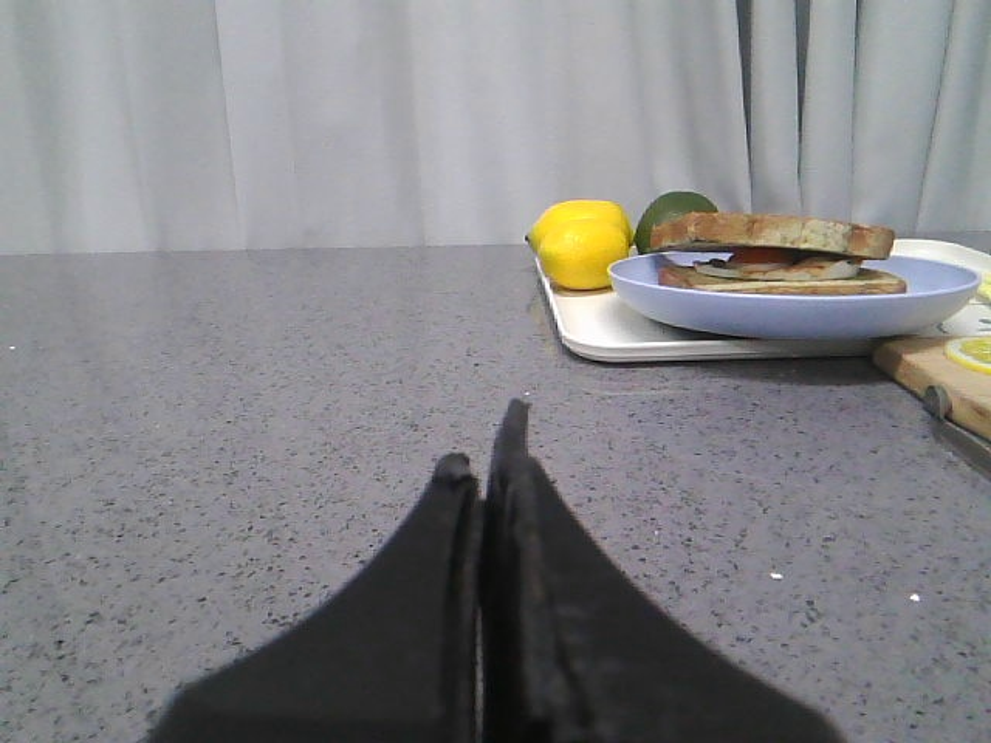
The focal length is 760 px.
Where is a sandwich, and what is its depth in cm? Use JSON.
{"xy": [782, 254], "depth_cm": 49.5}
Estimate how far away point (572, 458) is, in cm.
34.5
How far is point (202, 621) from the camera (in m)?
0.249
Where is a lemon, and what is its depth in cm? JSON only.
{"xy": [576, 254], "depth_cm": 57.6}
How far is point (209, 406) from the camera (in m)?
0.411
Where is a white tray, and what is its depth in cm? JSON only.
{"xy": [600, 328], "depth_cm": 51.3}
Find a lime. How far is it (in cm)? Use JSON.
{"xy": [675, 200], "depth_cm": 63.8}
